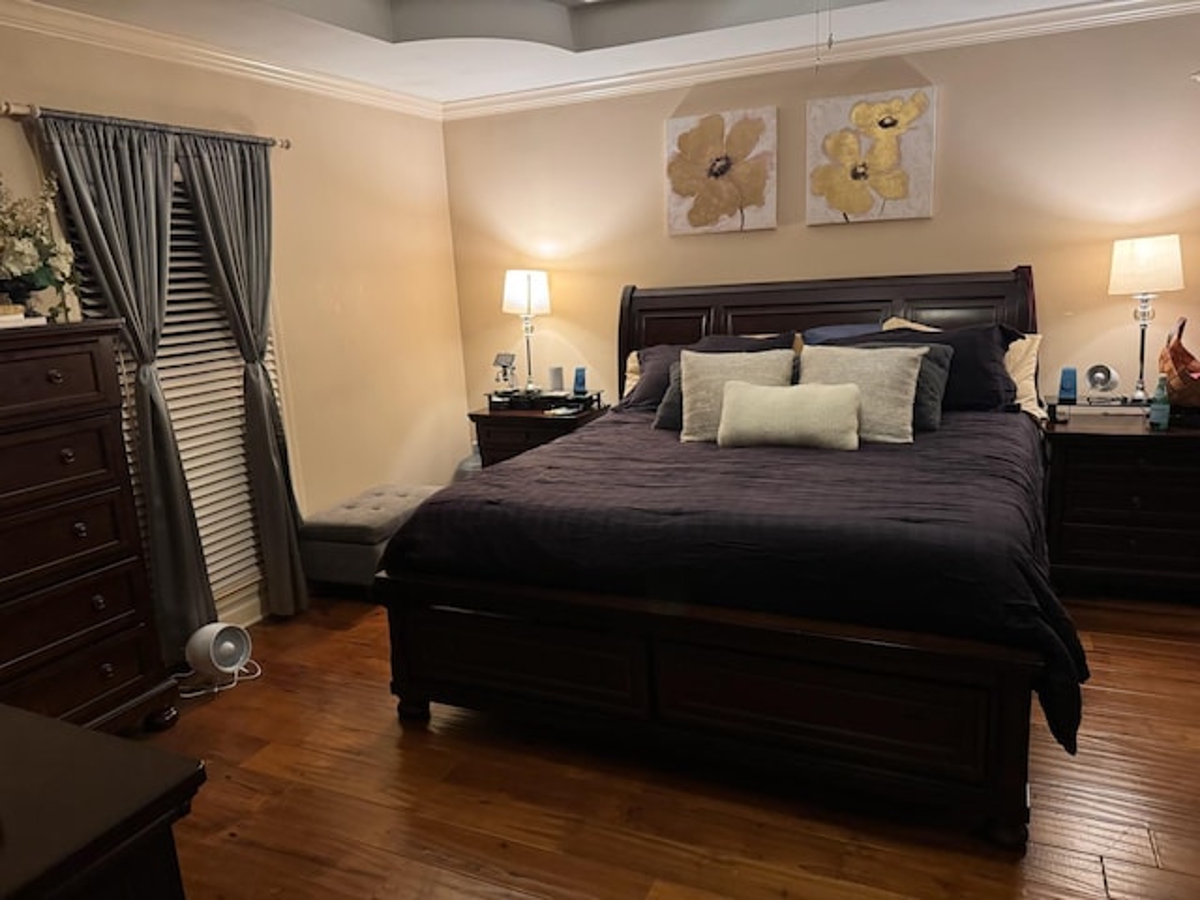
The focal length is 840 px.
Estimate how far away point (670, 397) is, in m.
3.67
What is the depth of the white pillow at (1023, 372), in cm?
378.7
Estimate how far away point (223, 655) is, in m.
3.20
